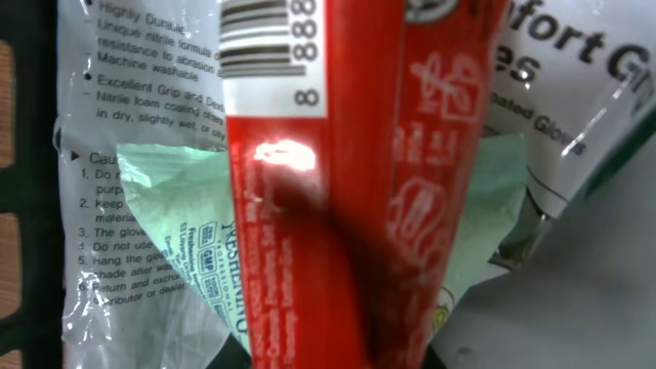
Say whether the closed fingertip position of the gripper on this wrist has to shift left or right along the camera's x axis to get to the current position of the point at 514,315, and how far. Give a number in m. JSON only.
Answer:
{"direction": "right", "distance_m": 0.055}

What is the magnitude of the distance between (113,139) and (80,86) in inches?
0.52

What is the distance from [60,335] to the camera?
0.288 ft

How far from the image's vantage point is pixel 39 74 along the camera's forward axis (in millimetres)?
72

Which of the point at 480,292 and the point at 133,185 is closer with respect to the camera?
the point at 133,185

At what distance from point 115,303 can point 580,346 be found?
126mm

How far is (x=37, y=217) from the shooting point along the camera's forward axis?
78mm

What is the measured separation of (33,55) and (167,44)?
0.03 m

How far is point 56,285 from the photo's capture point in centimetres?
8.5

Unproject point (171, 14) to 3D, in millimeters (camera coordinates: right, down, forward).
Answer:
(-34, -37, 71)

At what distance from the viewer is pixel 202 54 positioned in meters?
0.07

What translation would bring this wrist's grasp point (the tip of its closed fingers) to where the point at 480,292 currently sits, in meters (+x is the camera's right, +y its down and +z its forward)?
(0.045, -0.002, 0.001)

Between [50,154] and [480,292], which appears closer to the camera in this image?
[50,154]

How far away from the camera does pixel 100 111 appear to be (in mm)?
75

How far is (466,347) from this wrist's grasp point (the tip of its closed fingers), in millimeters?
47

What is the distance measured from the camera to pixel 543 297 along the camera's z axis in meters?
0.09

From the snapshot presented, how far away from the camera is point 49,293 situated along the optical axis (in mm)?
84

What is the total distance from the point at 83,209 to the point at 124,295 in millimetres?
24

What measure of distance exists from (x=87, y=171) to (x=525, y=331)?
0.12 metres

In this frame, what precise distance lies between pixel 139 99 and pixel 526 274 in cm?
11.0

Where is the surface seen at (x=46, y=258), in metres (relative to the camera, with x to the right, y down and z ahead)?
(-0.070, 0.018, 0.082)

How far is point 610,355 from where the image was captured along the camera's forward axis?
0.09 metres

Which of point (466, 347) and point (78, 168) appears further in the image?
point (466, 347)

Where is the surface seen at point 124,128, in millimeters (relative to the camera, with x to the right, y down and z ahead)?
(-47, -13, 77)
